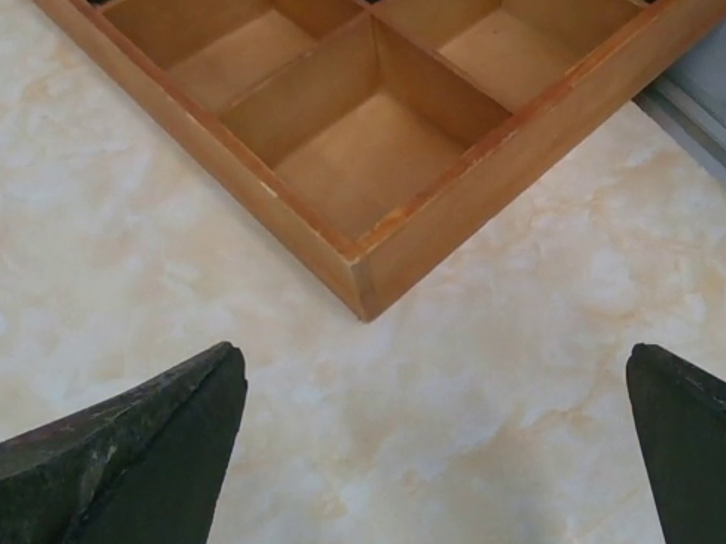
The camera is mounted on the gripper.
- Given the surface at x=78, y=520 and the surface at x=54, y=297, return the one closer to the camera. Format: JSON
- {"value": "surface at x=78, y=520"}
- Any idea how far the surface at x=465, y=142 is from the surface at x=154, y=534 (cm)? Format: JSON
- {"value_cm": 21.1}
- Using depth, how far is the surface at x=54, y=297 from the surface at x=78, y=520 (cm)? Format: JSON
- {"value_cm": 21.4}
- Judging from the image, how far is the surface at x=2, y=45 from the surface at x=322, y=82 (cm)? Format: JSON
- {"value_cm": 19.2}
